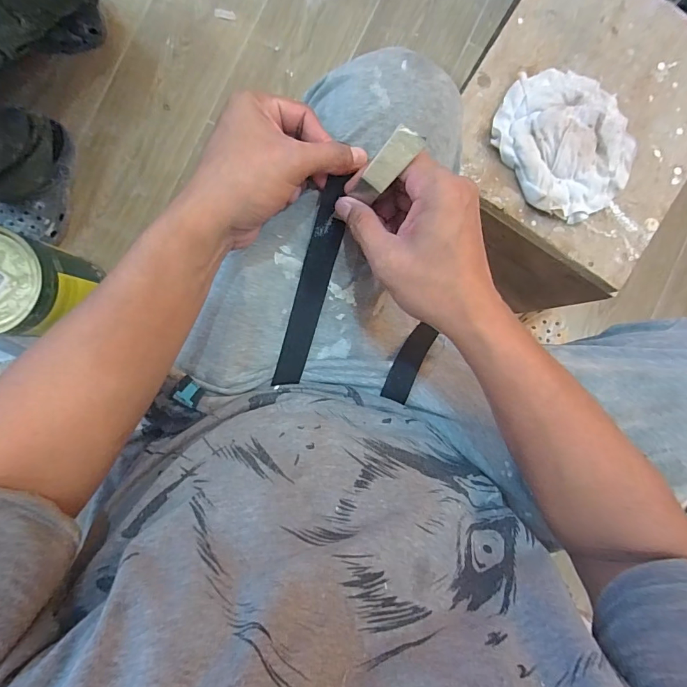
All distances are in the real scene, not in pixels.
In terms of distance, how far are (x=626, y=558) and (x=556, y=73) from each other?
53.6cm

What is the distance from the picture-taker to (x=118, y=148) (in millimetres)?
780

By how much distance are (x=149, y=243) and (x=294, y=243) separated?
0.369ft

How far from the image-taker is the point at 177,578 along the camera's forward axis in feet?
0.66

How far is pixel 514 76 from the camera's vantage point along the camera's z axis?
1.587 ft

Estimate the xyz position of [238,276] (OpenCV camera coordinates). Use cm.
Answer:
(-8.7, -5.6, 32.4)

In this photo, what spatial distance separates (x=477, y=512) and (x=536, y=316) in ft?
1.90

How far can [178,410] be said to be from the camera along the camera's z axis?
1.084ft

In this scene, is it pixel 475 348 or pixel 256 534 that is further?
pixel 475 348

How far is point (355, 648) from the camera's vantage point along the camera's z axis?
202 millimetres

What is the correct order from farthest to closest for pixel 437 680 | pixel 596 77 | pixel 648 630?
pixel 596 77 → pixel 648 630 → pixel 437 680

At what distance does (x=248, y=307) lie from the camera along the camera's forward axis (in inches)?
12.81

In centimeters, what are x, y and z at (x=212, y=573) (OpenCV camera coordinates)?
(-7.0, 12.4, 20.9)

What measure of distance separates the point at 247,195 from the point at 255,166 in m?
0.02

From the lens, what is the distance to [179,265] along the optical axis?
254 mm

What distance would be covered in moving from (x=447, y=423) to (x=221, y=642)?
0.870ft

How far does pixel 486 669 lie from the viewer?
0.648 ft

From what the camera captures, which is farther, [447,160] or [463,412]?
[463,412]

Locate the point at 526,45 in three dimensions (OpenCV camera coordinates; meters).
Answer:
(0.231, -0.376, 0.492)

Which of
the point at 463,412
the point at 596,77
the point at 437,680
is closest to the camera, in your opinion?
the point at 437,680

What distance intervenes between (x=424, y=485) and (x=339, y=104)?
301 millimetres

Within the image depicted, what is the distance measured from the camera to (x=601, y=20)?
495 millimetres

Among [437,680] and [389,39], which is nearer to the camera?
[437,680]
